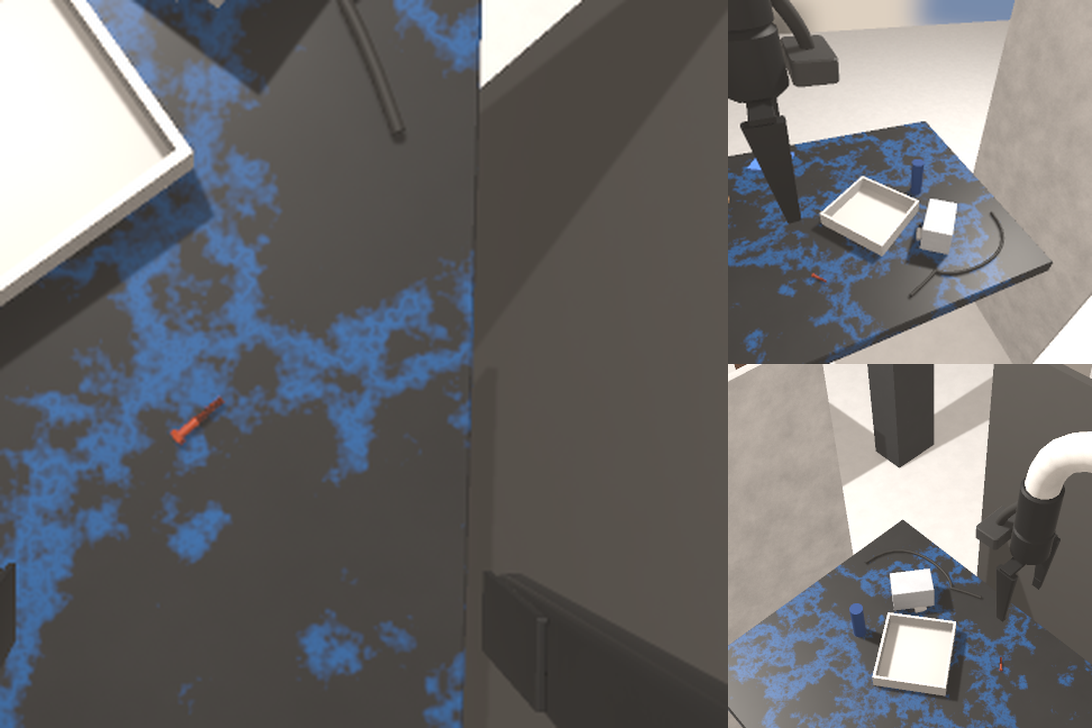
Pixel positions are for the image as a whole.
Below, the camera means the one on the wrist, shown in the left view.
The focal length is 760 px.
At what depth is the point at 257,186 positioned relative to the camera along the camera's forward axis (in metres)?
0.334

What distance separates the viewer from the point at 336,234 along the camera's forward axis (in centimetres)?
34.3

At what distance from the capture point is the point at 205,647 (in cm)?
33.8

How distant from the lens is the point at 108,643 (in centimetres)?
32.9

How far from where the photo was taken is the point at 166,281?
1.074 ft

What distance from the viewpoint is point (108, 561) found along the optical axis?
1.074 ft

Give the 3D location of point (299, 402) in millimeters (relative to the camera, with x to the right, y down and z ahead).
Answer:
(-30, 17, 343)

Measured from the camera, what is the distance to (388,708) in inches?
14.06

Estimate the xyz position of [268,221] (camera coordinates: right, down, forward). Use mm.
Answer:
(-43, -63, 336)

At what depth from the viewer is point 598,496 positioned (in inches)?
34.09

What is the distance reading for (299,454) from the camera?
34.4 cm
